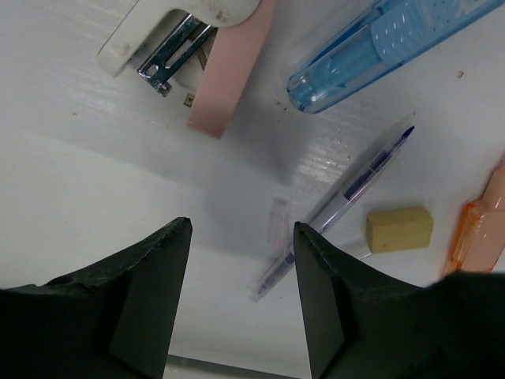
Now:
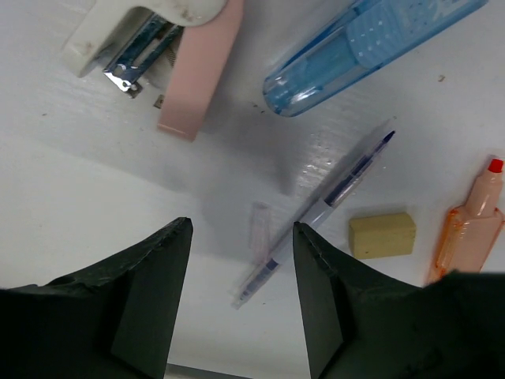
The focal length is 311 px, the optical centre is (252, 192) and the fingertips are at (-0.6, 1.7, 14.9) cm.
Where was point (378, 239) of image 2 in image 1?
[396, 232]
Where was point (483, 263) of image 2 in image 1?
[499, 255]
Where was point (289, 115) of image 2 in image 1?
[312, 112]
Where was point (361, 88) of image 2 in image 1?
[382, 85]
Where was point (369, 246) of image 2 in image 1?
[387, 240]
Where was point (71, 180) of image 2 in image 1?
[97, 177]
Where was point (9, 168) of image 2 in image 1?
[38, 166]
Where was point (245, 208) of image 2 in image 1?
[265, 204]
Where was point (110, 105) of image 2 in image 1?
[138, 104]
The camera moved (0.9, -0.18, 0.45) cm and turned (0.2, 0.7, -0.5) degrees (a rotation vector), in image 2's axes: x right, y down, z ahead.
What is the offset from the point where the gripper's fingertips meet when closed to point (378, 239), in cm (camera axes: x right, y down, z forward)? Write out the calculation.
Match in image 1: (396, 232)
Lens distortion: small
Without the rotation = (396, 232) rotated by (-0.2, -0.7, 0.5) degrees = (391, 234)
Shift in x = 391 - 378 = 13 px
Pixels from centre = 391 - 252 = 139 px
Depth = (focal length × move right - pixels from centre × move ahead) / shift = (311 × 0.9 - 139 × 0.45) / 13 = (279.9 - 62.55) / 13 = 217.35 / 13 = 16.7 cm
Right of the camera = (x - centre x) × depth / focal length = (378 - 252) × 16.7 / 311 = 6.8 cm
Down from the camera = (y - centre y) × depth / focal length = (239 - 192) × 16.7 / 311 = 2.5 cm
From the fingertips = (right, down, depth) - fingertips = (6.8, 2.5, 16.7) - (-0.6, 1.7, 14.9) = (7.4, 0.8, 1.8) cm
Between the fingers? no
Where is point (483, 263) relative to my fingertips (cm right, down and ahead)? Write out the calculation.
Match in image 1: (499, 255)
Lens distortion: small
Without the rotation = (499, 255) rotated by (-0.2, -0.7, 0.5) degrees = (492, 258)
Shift in x = 492 - 483 = 9 px, too small to triangulate
Depth ≈ 17.6 cm
Right of the camera ≈ 13.3 cm
Down from the camera ≈ 4.1 cm
From the fingertips = (right, down, depth) - fingertips = (13.3, 4.1, 17.6) - (-0.6, 1.7, 14.9) = (13.9, 2.4, 2.7) cm
Between the fingers? no
